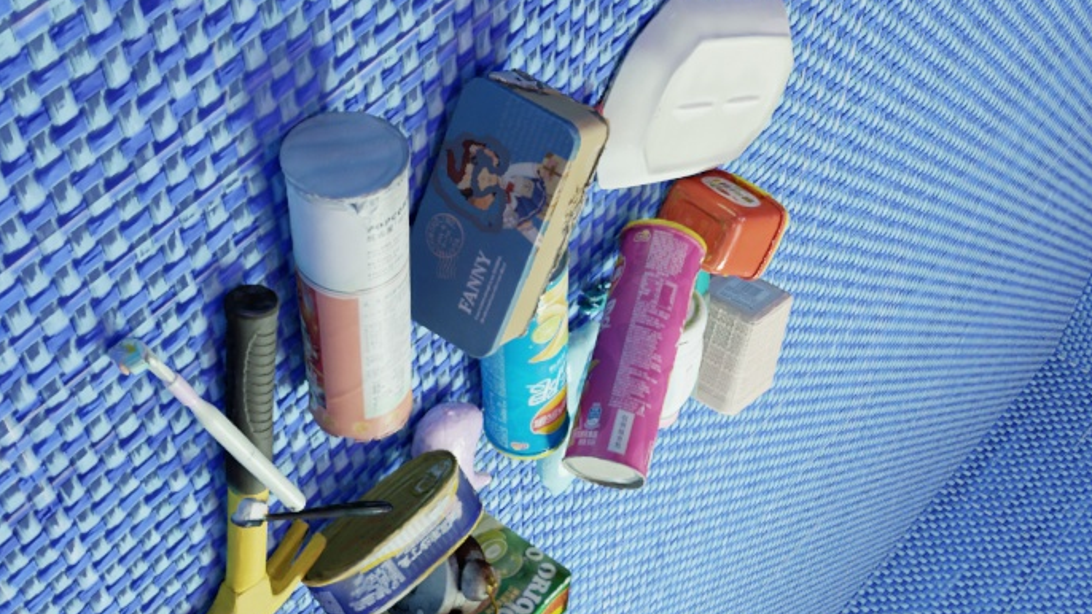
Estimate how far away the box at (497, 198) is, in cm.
93.9
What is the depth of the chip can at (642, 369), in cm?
117.6
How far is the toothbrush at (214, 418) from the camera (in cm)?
84.8
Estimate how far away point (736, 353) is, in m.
1.395
